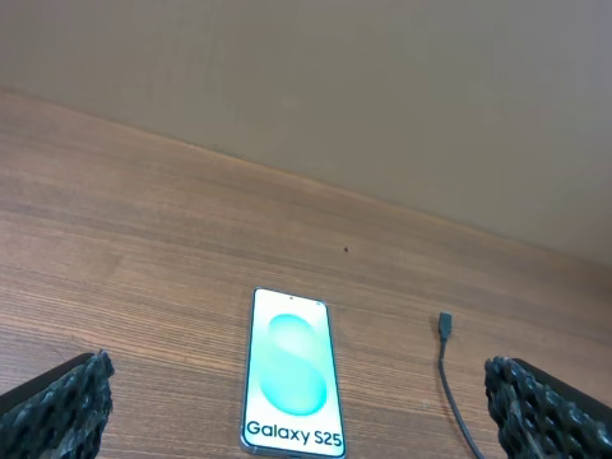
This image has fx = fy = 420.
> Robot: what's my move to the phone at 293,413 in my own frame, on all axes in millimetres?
left 8 millimeters, then down 158 millimeters, then forward 122 millimeters
